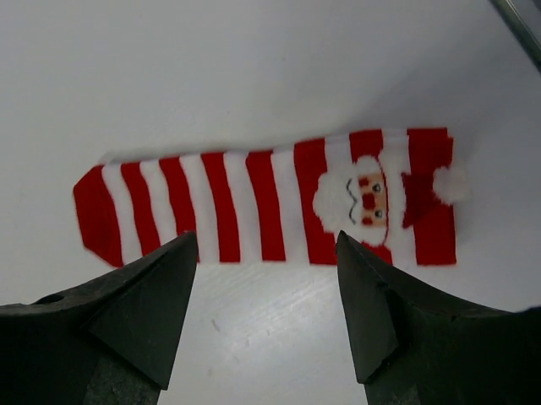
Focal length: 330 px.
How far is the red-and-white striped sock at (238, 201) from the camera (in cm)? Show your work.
Physical size ≈ 27.3 cm
Opposite edges: (76, 206), (460, 196)
Apparent size = √((460 - 76)² + (206 - 196)²) = 384 px
Depth = focal length × physical size / apparent size = 330 × 27.3 / 384 = 23.5 cm
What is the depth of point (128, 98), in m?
0.235
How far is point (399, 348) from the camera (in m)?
0.070
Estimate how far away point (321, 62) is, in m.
0.203
